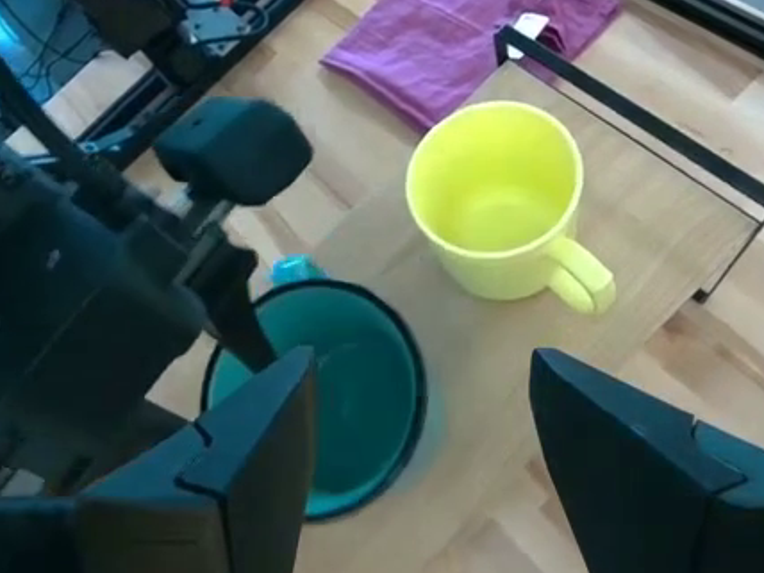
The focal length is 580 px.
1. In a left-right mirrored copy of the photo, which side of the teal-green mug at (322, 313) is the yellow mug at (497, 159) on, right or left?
Left.
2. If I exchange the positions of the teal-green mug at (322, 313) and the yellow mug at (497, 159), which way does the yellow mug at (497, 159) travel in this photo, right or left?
Left.
